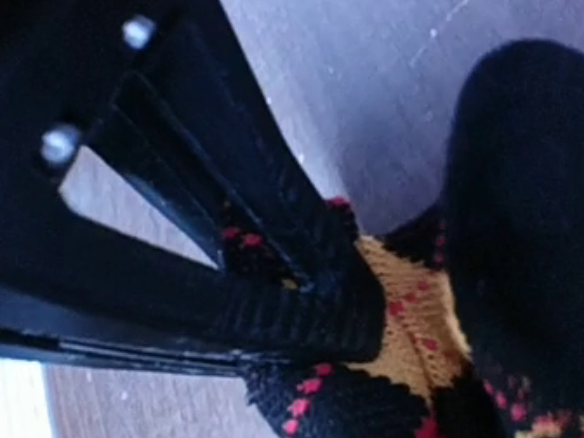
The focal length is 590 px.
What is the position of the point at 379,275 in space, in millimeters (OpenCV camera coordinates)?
(15, 10, 102)

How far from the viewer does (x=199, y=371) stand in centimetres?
9.6

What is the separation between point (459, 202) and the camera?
0.310 feet

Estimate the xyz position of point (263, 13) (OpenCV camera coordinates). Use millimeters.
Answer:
(-9, -58, 159)

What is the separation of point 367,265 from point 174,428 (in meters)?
0.099

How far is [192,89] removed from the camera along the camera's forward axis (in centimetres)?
8.8

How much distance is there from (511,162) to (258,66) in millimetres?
89

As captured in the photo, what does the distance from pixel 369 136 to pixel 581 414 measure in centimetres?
7.1

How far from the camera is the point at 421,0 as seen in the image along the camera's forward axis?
116 mm

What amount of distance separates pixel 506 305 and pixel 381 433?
2.7cm

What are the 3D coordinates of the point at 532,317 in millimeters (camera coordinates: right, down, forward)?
(35, 15, 82)

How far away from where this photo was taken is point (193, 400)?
16.2cm

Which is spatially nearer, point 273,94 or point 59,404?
point 273,94

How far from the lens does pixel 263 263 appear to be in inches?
3.94

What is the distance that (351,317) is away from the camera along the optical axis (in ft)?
0.305

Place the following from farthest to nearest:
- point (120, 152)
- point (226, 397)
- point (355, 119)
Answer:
point (226, 397), point (355, 119), point (120, 152)

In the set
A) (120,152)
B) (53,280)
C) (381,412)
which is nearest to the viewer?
(53,280)

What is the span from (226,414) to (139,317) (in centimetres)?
9.1

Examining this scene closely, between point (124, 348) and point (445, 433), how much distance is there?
0.052 m

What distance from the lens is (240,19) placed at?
0.551 ft

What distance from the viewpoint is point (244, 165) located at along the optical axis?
3.59 inches

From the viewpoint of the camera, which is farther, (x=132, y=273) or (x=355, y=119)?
(x=355, y=119)

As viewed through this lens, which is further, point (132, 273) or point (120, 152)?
point (120, 152)
